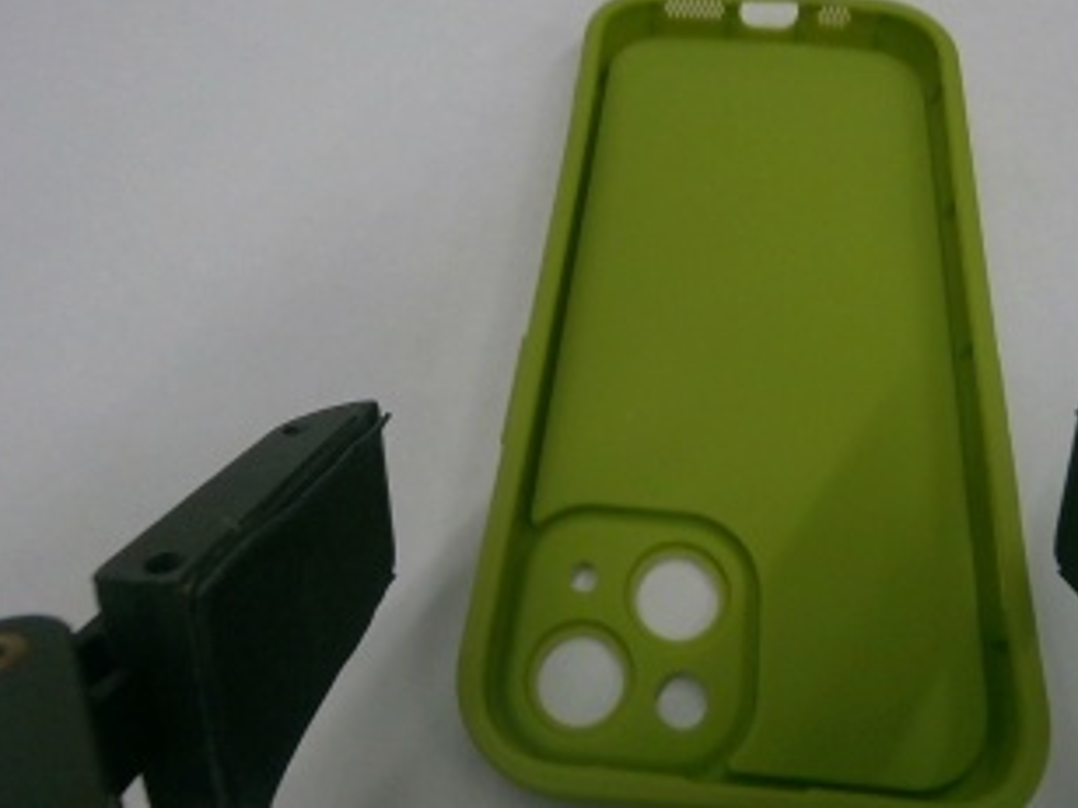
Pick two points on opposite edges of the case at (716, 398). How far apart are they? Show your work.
True size ≈ 8.0 cm
Opposite edges: (512, 398), (1002, 398)
Size in pixels = 1002 − 512 = 490 px
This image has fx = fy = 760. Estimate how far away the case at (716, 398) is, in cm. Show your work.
Depth = focal length × true size ÷ size in pixels = 760 × 8.0 ÷ 490 = 12.4 cm
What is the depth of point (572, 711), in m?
0.108
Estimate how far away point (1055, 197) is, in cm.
15.1
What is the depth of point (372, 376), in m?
0.132
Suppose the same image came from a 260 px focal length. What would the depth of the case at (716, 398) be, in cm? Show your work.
Depth = focal length × true size ÷ size in pixels = 260 × 8.0 ÷ 490 = 4.2 cm
